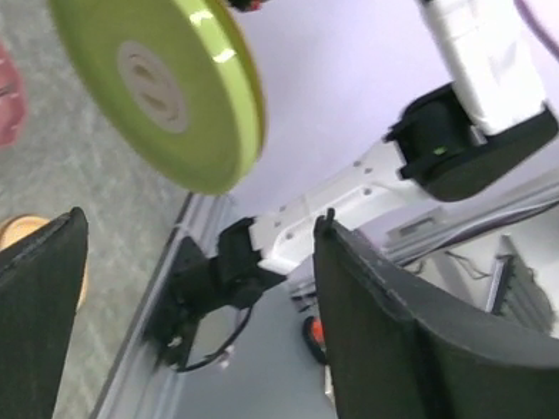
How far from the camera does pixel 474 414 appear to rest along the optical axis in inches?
2.36

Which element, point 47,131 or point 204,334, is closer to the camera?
point 47,131

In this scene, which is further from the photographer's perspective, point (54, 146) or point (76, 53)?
point (54, 146)

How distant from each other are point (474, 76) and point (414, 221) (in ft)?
1.761

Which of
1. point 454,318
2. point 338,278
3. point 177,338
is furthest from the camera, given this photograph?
point 177,338

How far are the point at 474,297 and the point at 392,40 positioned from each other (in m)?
0.457

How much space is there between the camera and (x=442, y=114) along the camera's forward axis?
1.744 ft

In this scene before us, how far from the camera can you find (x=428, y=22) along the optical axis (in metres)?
0.399

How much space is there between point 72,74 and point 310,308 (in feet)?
1.915

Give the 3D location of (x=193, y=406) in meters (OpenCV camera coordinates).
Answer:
(-0.101, 0.227, 0.658)

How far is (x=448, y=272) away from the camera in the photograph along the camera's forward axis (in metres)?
0.978

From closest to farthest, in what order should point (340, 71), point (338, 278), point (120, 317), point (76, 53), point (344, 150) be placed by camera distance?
point (338, 278)
point (76, 53)
point (120, 317)
point (340, 71)
point (344, 150)

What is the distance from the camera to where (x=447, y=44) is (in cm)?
41.4

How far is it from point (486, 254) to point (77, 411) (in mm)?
695

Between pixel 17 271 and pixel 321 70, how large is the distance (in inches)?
31.23

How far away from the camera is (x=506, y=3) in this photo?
391 millimetres

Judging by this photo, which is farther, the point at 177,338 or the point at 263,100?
the point at 177,338

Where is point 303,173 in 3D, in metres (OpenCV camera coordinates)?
(0.038, -0.063, 0.954)

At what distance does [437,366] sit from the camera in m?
0.069

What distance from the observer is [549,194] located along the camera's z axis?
0.886 m

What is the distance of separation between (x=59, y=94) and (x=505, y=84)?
0.510 metres

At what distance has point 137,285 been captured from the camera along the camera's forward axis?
659 mm

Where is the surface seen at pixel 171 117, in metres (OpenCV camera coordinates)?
(-0.044, -0.037, 0.222)
